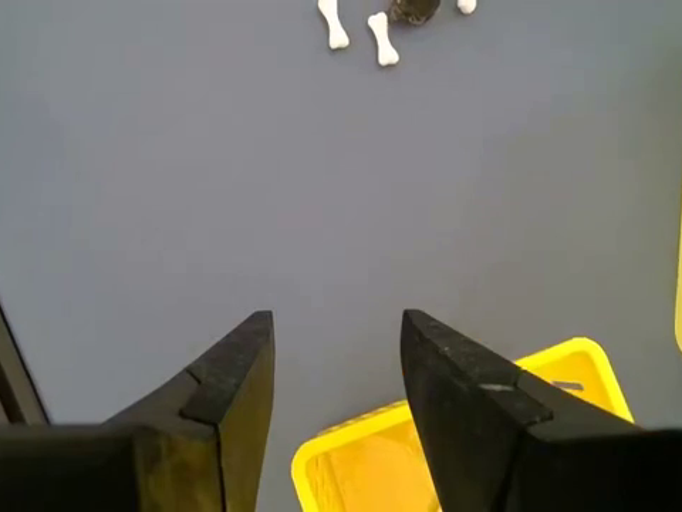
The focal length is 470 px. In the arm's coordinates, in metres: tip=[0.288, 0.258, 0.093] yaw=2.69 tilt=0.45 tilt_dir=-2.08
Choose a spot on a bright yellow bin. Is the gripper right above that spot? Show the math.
Bright yellow bin: pixel (361, 471)
Where the gripper would land: (316, 317)
Offset right in the picture: about 0.019 m
Offset up in the picture: about -0.065 m
Picture right, in the arm's axes = (cos(yaw), sin(yaw)) = (cos(2.69), sin(2.69)) = (-0.900, 0.436)
Picture up, in the arm's axes = (-sin(yaw), cos(yaw)) = (-0.436, -0.900)
Move = offset right * picture right + offset up * picture up = 0.019 * (-0.900, 0.436) + (-0.065) * (-0.436, -0.900) = (0.011, 0.067) m
Target = tip + move = (0.288, 0.258) + (0.011, 0.067) = (0.299, 0.325) m
Distance to move = sqrt(0.011^2 + 0.067^2) = 0.068 m
Lined up (within 0.02 m)? 0.068 >= 0.02, so no
